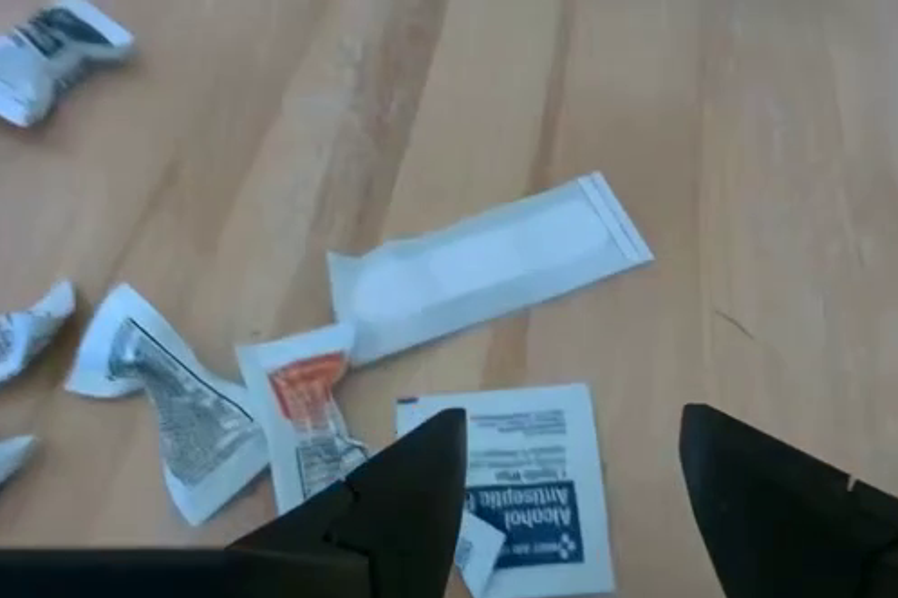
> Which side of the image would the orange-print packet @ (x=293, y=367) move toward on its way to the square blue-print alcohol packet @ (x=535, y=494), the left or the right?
Right
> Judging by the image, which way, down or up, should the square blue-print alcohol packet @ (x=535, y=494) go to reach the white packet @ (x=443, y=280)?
Up
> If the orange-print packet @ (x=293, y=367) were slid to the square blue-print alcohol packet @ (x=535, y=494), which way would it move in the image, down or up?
Down
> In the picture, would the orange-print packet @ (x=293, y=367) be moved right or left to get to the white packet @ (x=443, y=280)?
Right
